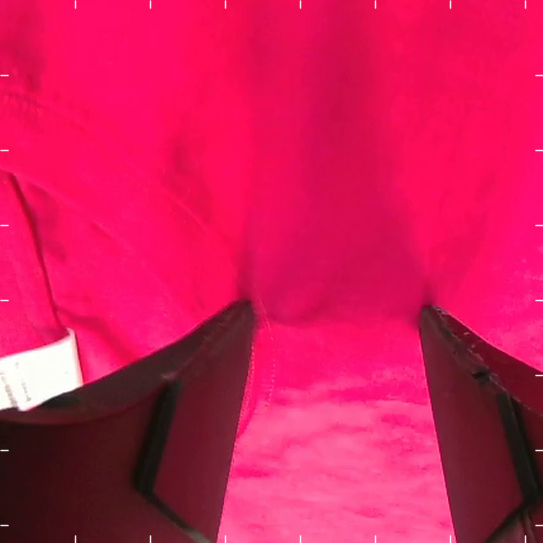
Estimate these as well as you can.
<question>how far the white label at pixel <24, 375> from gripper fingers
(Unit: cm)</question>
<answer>11 centimeters</answer>
